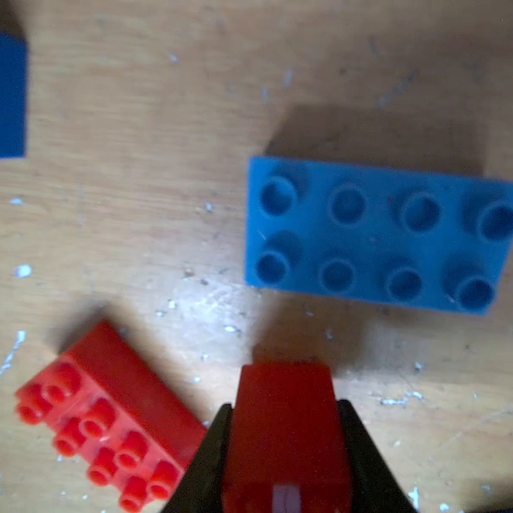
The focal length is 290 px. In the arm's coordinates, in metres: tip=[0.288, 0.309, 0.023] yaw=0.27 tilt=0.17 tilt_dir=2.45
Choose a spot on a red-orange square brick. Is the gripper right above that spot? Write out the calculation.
Red-orange square brick: at (284, 426)
Where the gripper would land: (281, 382)
Offset right in the image: about 0.003 m
Offset up in the image: about 0.011 m (as if seen from straight overhead; perspective puts the point's pixel below the landing spot)
Image right, in the arm's axes = (cos(yaw), sin(yaw)) = (cos(0.27), sin(0.27)) = (0.964, 0.267)
Image up, in the arm's axes = (-sin(yaw), cos(yaw)) = (-0.267, 0.964)
Move = offset right * image right + offset up * image up = 0.003 * (0.964, 0.267) + 0.011 * (-0.267, 0.964) = (0.000, 0.011) m
Target = tip + move = (0.288, 0.309) + (0.000, 0.011) = (0.288, 0.320) m
Distance to move = sqrt(0.000^2 + 0.011^2) = 0.011 m
Lined up (within 0.02 m)? 0.011 < 0.02, so yes
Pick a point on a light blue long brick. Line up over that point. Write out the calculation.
Light blue long brick: at (385, 236)
Where the gripper would land: (281, 382)
Offset right in the image: about 0.027 m
Offset up in the image: about 0.060 m
Image right, in the arm's axes = (cos(yaw), sin(yaw)) = (cos(0.27), sin(0.27)) = (0.964, 0.267)
Image up, in the arm's axes = (-sin(yaw), cos(yaw)) = (-0.267, 0.964)
Move = offset right * image right + offset up * image up = 0.027 * (0.964, 0.267) + 0.060 * (-0.267, 0.964) = (0.010, 0.065) m
Target = tip + move = (0.288, 0.309) + (0.010, 0.065) = (0.298, 0.374) m
Distance to move = sqrt(0.010^2 + 0.065^2) = 0.066 m
Lined up before the move (within 0.02 m)? 0.066 >= 0.02, so no
